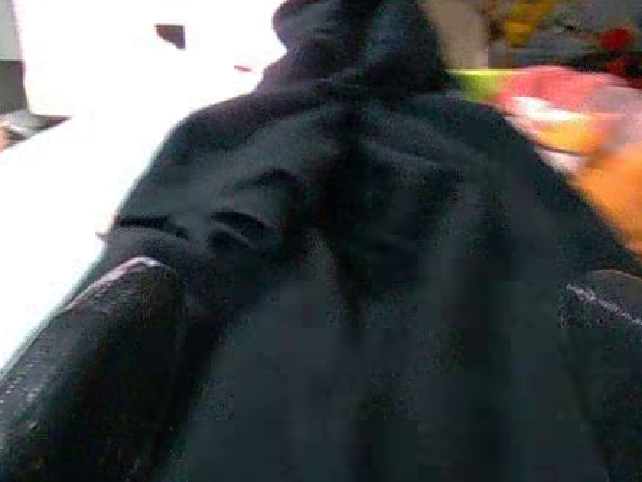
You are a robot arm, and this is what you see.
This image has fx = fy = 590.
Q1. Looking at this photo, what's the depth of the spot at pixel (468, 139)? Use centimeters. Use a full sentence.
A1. The camera is separated from the spot at pixel (468, 139) by 28.2 cm.

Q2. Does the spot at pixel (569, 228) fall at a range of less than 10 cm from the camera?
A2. no

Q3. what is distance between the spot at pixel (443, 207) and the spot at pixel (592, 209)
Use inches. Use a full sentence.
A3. In the real scene, the spot at pixel (443, 207) and the spot at pixel (592, 209) are separated by 2.5 in, point to point.

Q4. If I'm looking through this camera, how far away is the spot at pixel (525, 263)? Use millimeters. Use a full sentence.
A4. Relative to the camera, the spot at pixel (525, 263) sits at a depth of 223 mm.

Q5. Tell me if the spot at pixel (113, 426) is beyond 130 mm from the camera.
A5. no

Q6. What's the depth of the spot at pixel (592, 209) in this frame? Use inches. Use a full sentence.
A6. The camera is separated from the spot at pixel (592, 209) by 9.5 in.

